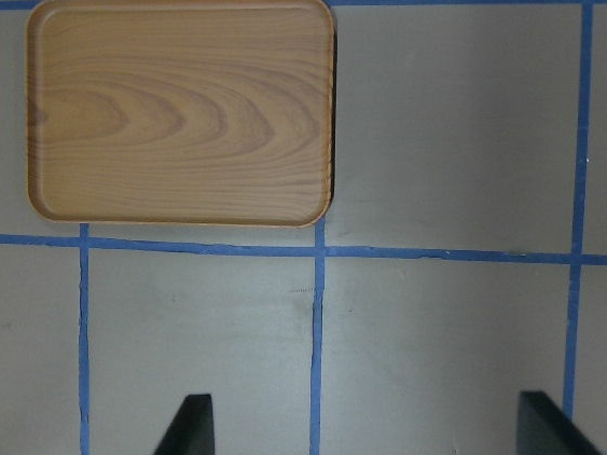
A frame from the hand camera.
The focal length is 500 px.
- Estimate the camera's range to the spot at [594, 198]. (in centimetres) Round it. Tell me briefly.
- Relative to the camera, the spot at [594, 198] sits at a depth of 45 centimeters.
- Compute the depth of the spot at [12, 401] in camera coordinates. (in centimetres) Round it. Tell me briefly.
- From the viewpoint of this photo, the spot at [12, 401] is 54 centimeters away.
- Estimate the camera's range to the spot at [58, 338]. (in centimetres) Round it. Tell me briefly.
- The camera is separated from the spot at [58, 338] by 53 centimeters.
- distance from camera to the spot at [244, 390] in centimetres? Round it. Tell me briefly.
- The spot at [244, 390] lies at roughly 51 centimeters from the camera.
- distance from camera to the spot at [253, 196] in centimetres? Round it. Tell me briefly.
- The spot at [253, 196] sits 49 centimeters from the camera.
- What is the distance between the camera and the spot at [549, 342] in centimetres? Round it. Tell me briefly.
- Seen from the camera, the spot at [549, 342] lies at a depth of 47 centimeters.
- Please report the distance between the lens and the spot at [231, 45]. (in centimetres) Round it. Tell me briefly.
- The range from the camera to the spot at [231, 45] is 49 centimeters.
